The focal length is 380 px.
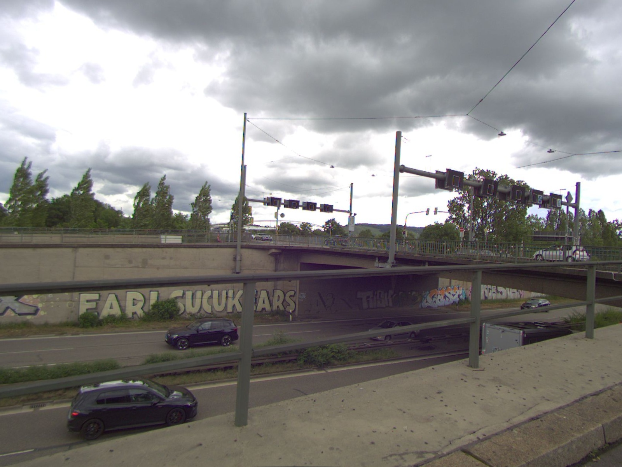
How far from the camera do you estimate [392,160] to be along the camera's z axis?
83.9 feet

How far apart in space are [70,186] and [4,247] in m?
13.5

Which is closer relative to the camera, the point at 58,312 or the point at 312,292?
the point at 58,312

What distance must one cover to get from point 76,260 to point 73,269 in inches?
25.6

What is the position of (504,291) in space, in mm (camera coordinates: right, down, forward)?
(30623, 8871, 61413)

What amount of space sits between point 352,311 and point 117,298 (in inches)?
889

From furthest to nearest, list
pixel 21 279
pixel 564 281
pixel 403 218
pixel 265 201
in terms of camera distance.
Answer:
pixel 403 218
pixel 265 201
pixel 21 279
pixel 564 281

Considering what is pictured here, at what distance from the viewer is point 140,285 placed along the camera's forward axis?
102 ft

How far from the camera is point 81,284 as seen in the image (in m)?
28.8

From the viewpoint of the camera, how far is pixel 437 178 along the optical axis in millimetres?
28516

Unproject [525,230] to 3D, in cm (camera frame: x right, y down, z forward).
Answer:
(4459, -53, 8107)

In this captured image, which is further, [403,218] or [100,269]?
[403,218]

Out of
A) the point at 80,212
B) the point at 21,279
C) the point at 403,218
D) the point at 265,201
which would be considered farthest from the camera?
the point at 403,218

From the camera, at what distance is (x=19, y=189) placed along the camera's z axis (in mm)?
34533

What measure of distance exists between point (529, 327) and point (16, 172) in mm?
42781

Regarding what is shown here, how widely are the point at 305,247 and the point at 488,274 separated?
59.1 ft

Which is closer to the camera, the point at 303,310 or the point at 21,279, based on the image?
the point at 21,279

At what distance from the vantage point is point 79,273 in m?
28.7

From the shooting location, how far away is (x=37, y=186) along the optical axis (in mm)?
41474

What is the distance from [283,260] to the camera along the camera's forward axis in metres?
38.0

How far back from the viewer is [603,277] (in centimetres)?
1705

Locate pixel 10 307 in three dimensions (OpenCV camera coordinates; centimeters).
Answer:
(-2131, 501, 2651)

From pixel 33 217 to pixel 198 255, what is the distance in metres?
21.6
